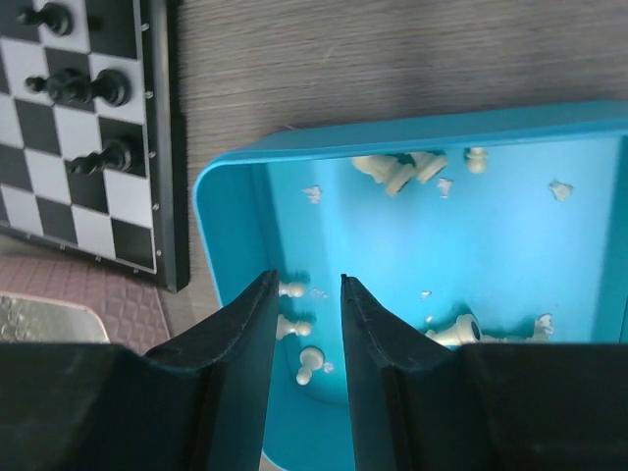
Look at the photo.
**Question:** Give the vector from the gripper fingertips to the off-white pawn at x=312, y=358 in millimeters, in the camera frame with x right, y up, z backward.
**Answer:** (1, -61, -96)

